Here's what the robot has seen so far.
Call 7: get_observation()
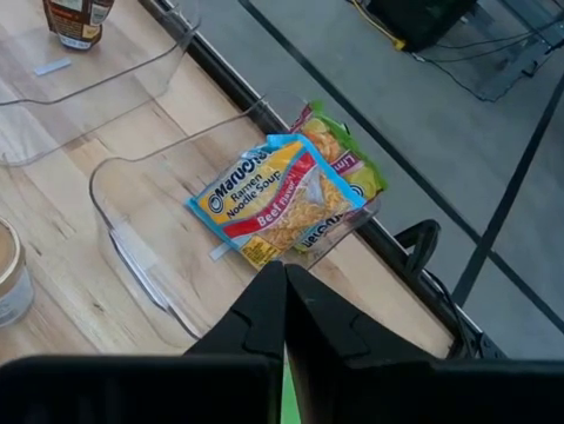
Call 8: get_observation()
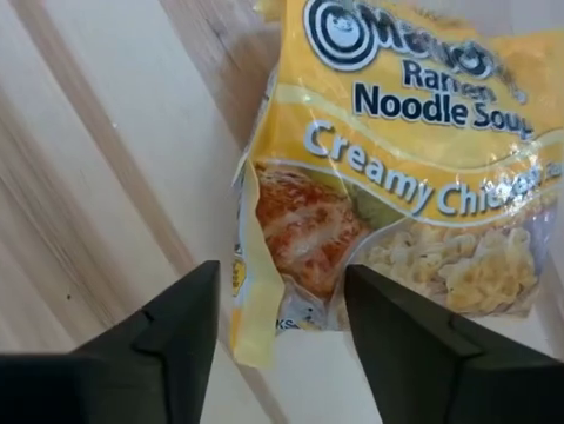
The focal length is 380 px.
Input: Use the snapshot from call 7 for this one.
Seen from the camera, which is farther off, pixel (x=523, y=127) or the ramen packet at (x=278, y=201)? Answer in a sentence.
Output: Of pixel (x=523, y=127) and the ramen packet at (x=278, y=201), the more remote from the camera is pixel (x=523, y=127).
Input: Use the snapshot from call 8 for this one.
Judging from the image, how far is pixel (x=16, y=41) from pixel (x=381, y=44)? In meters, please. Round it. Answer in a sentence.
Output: The actual distance between pixel (x=16, y=41) and pixel (x=381, y=44) is close to 0.1 metres.
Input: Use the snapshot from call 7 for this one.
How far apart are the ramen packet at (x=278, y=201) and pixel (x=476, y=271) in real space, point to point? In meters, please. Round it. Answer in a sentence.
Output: The segment joining the ramen packet at (x=278, y=201) and pixel (x=476, y=271) has a length of 1.9 metres.
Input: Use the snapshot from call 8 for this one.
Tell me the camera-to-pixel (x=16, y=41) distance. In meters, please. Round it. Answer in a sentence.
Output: In camera coordinates, pixel (x=16, y=41) has a depth of 0.1 metres.
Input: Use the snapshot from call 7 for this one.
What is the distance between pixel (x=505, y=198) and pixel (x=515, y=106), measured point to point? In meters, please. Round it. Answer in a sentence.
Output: The distance from pixel (x=505, y=198) to pixel (x=515, y=106) is 1.1 metres.
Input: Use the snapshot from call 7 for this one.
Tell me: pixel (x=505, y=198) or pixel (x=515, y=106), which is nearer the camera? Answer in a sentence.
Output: For pixel (x=505, y=198) versus pixel (x=515, y=106), closer to the camera is pixel (x=505, y=198).
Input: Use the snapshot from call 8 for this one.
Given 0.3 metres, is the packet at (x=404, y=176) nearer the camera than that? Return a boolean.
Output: true
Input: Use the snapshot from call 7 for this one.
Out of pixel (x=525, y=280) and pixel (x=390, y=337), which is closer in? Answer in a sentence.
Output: Of pixel (x=525, y=280) and pixel (x=390, y=337), the one in front from the camera's view is pixel (x=390, y=337).
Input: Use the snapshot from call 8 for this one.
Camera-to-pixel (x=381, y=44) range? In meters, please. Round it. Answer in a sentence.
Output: Pixel (x=381, y=44) has a depth from the camera of 0.1 metres.
